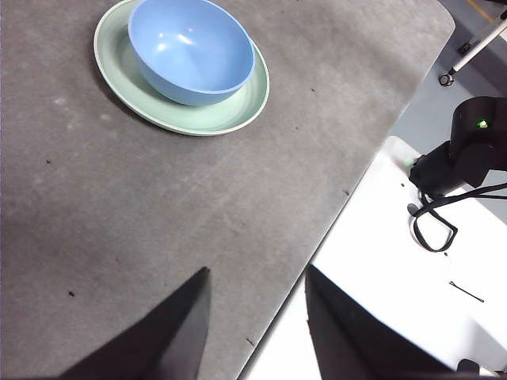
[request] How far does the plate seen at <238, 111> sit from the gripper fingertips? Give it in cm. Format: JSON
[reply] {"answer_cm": 34.0}
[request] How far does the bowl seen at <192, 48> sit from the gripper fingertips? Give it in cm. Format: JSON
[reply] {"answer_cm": 38.9}
